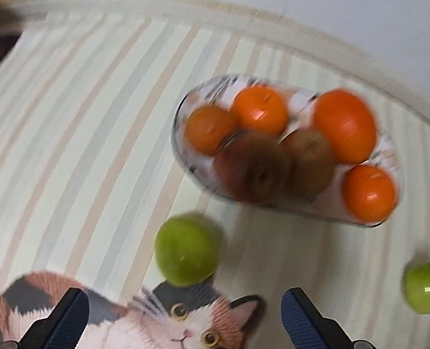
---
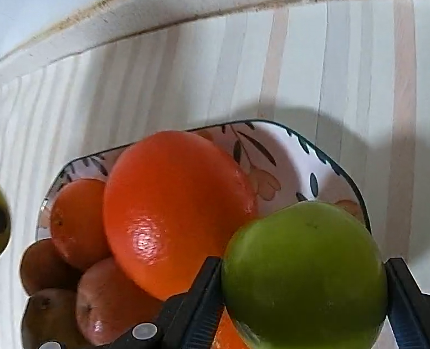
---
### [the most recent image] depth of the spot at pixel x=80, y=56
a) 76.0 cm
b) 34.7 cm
b

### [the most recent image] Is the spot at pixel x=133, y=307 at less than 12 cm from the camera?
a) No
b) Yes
a

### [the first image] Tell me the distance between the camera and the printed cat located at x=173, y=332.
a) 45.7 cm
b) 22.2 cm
b

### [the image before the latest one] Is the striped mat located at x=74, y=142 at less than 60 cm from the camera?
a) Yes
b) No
a

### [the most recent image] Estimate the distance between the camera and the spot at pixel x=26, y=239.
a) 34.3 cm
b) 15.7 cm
a

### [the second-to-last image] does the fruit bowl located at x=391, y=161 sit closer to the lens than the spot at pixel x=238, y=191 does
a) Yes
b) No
b

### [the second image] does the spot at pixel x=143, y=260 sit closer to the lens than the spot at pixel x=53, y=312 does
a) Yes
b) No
a

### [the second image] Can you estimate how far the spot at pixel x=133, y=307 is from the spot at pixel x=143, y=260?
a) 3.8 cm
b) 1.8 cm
a

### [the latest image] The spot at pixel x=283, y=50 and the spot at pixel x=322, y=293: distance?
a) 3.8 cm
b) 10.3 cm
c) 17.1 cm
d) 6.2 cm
c

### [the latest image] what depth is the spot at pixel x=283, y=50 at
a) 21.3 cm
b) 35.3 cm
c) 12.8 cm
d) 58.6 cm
a

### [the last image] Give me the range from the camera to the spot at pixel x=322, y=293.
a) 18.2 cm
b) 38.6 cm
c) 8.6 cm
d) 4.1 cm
c

